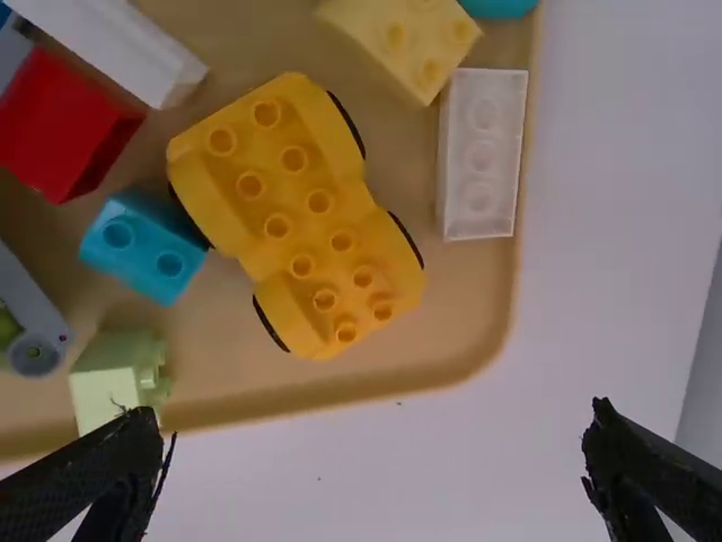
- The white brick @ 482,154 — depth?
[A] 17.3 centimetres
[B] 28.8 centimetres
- A
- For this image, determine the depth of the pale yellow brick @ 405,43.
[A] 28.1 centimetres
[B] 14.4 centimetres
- B
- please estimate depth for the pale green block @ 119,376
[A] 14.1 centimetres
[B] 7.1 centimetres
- A
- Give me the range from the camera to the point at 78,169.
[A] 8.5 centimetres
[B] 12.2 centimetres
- B
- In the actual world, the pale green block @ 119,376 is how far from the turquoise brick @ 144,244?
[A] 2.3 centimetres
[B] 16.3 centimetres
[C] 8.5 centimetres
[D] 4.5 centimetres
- D
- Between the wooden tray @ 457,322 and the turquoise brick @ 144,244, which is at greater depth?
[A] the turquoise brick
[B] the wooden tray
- B
